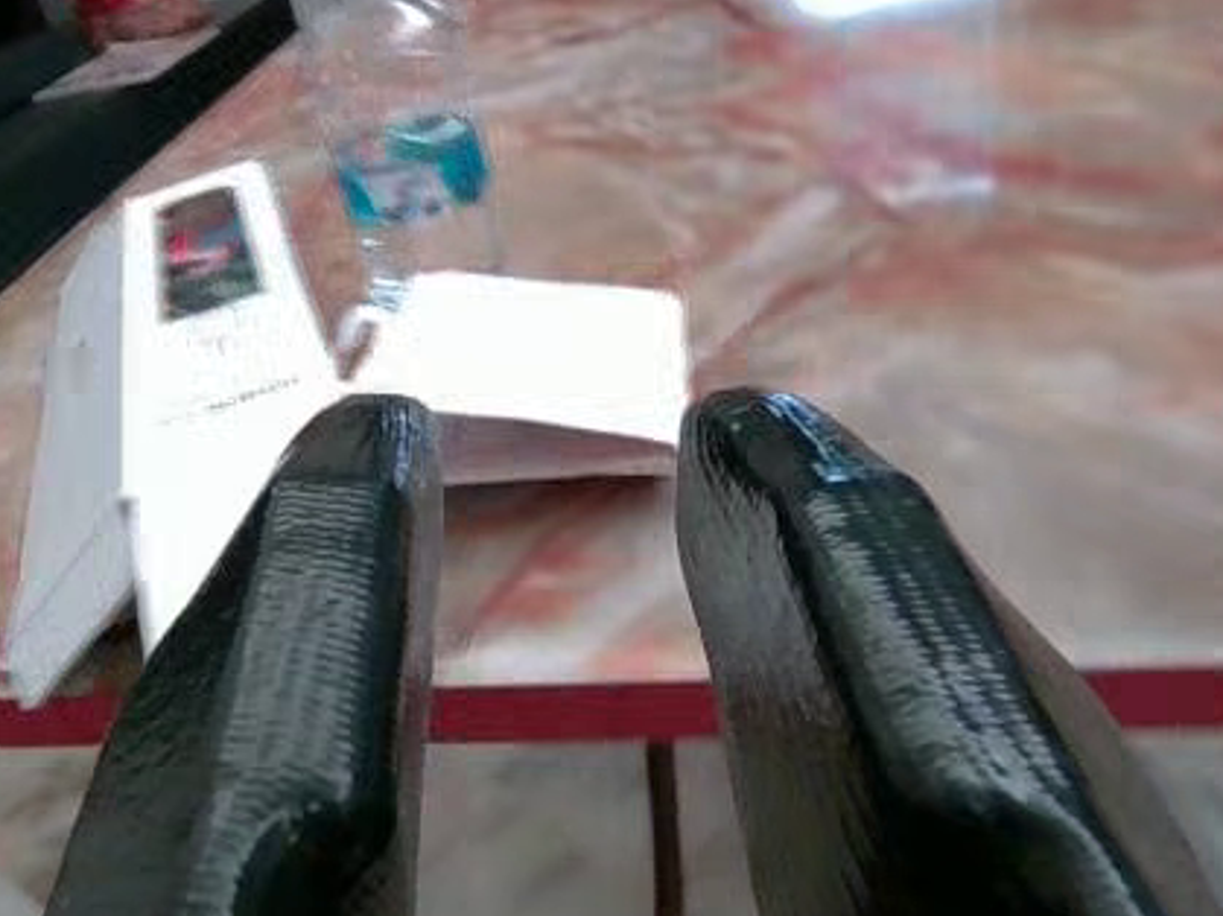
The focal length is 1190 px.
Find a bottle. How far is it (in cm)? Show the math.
Position in the image: (386, 83)
Edge pixels: (322, 126), (461, 96)
Size in the image = √((461 - 322)² + (126 - 96)²) = 142 px
Actual size ≈ 4.8 cm
Depth = focal length · actual size / size in the image = 1190 · 4.8 / 142 = 40.2 cm
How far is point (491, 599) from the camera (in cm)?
28.7
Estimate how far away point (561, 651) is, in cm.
26.7
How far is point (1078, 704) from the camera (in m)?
0.061
